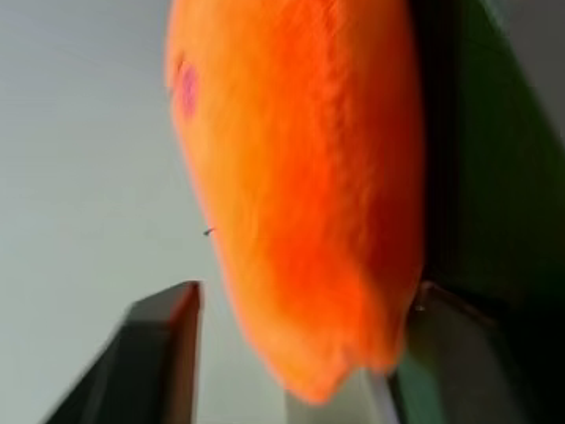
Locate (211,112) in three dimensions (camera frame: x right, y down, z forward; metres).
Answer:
(-0.012, -0.016, 0.104)

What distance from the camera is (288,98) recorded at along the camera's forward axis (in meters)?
0.10

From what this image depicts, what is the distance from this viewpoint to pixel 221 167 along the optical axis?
0.337 feet

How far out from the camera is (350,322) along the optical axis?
9.4 cm

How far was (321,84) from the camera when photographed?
3.66 inches

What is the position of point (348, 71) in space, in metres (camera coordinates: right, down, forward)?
(0.010, -0.020, 0.093)

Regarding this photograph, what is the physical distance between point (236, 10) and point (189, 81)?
1.5 cm

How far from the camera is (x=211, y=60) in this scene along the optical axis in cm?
10.4

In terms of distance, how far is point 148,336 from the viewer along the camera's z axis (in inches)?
2.94

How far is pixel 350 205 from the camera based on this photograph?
9.2 centimetres

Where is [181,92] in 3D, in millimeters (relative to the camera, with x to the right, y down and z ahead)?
(-18, -21, 113)

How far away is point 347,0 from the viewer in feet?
0.31

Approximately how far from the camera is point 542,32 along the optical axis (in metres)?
0.09

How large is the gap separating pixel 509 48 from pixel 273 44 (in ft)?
0.11
